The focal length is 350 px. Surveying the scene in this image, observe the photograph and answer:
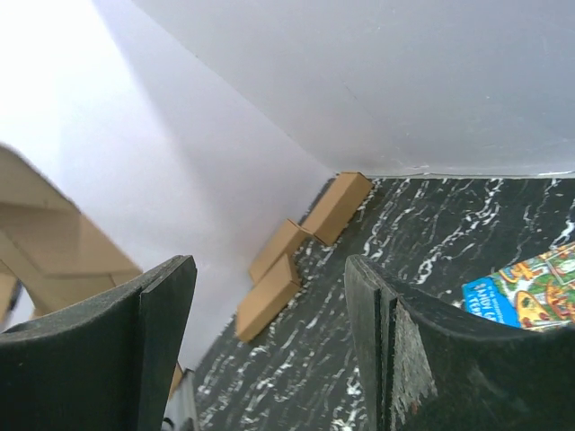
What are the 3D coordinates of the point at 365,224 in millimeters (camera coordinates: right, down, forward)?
(166, 11, 762)

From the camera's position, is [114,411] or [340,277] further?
[340,277]

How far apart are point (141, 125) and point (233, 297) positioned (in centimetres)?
55.0

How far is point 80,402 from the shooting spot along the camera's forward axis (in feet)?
0.239

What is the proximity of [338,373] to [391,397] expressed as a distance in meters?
0.498

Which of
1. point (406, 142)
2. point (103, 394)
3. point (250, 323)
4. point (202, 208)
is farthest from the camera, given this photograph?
point (202, 208)

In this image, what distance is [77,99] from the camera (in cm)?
87.8

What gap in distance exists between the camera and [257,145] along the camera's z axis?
103.2 centimetres

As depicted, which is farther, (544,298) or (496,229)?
(496,229)

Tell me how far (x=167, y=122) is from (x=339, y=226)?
538 millimetres

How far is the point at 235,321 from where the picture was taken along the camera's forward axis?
3.248 feet

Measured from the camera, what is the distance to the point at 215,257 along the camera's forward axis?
3.393 feet

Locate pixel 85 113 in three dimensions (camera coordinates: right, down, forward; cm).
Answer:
(-51.3, -26.7, 88.7)

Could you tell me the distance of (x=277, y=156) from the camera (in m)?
1.054

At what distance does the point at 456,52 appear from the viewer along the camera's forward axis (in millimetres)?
434

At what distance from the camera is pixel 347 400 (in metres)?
0.502

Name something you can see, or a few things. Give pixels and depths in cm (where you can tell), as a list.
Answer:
- paper box [55,242]
- blue book [529,287]: 37.0 cm

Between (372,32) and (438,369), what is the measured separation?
1.729ft
